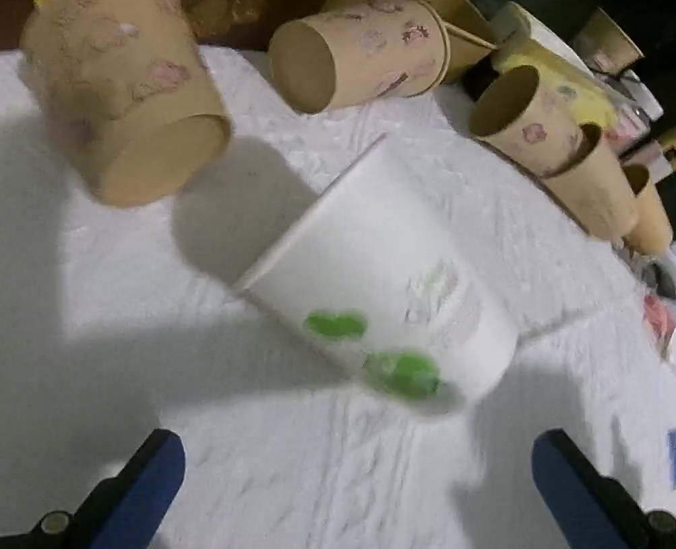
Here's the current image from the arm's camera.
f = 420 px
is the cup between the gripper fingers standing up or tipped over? It's tipped over, lying on its side.
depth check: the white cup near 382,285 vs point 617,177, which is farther point 617,177
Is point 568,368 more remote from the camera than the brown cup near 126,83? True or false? True
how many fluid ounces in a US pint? 16 fluid ounces
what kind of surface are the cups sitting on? a white, wrinkled cloth-like surface
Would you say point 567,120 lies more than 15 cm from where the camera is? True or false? True
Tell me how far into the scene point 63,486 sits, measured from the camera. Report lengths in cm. 9.7
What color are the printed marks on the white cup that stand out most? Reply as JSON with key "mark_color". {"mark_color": "green"}
